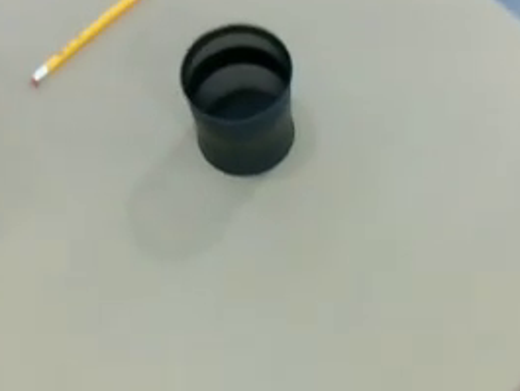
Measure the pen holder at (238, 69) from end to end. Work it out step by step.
Real size ≈ 12.1 cm
Edge pixels: (235, 26), (239, 175)
Apparent size = √((239 − 235)² + (175 − 26)²) = 149 px
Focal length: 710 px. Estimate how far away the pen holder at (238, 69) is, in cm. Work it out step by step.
Distance from the camera = focal length × real size / apparent size = 710 × 12.1 / 149 = 57.7 cm
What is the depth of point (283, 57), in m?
0.517
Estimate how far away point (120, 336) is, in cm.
55.3
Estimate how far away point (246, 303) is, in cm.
55.1
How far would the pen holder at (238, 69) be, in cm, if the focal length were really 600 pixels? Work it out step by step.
Distance from the camera = focal length × real size / apparent size = 600 × 12.1 / 149 = 48.7 cm
